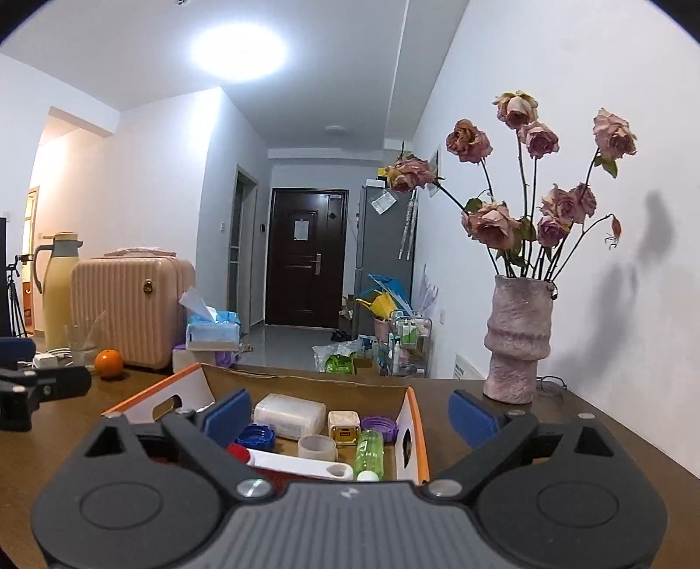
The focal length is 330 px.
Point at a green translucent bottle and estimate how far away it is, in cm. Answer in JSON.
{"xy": [368, 469], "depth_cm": 30.7}
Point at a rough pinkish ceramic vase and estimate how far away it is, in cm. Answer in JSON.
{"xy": [519, 324], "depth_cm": 51.7}
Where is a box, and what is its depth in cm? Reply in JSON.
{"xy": [197, 386], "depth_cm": 43.6}
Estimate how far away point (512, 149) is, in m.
0.93
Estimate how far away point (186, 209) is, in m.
2.51
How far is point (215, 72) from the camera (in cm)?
209.1
